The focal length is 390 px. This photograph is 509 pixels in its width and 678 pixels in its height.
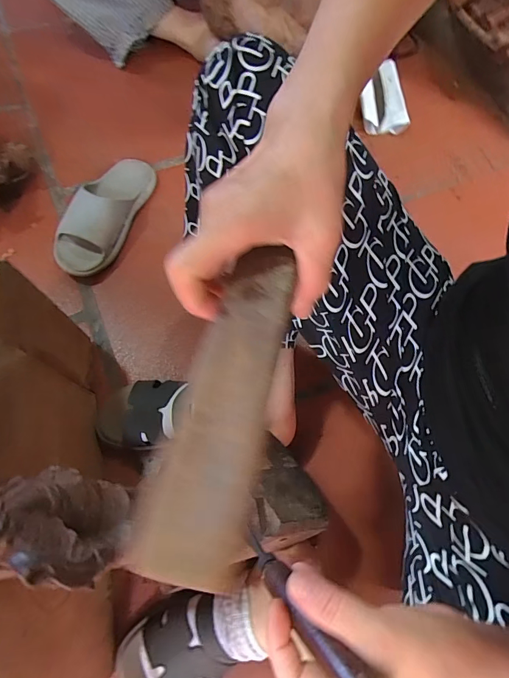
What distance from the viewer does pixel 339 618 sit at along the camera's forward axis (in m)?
0.222

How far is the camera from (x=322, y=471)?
21.17 inches

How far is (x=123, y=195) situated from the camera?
68.0 centimetres

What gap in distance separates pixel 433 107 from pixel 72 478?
944 millimetres

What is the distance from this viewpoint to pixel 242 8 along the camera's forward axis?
0.667m

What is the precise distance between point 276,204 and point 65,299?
1.732ft

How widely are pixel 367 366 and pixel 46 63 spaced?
0.930 metres

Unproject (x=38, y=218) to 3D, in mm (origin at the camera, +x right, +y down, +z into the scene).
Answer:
(-374, -209, 675)

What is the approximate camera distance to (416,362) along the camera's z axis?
34.7cm

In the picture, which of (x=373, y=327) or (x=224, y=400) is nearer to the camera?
(x=224, y=400)

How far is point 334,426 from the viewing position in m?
0.567

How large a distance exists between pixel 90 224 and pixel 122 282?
101 millimetres

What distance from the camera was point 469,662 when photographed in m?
0.206

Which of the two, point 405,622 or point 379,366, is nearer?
point 405,622

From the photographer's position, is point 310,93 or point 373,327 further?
point 373,327

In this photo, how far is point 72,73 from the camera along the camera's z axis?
814 mm

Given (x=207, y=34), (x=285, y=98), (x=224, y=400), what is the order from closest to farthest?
(x=224, y=400), (x=285, y=98), (x=207, y=34)

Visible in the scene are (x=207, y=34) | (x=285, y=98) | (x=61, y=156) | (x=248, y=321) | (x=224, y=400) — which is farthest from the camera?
(x=207, y=34)

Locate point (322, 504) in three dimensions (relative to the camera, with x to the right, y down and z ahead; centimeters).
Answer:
(7.0, 17.2, 40.5)

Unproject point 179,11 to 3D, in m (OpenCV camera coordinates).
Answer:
(-0.155, -0.683, 0.813)

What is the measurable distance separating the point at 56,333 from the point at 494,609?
0.505 metres

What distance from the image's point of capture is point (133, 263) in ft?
2.167

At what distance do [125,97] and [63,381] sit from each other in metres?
0.629
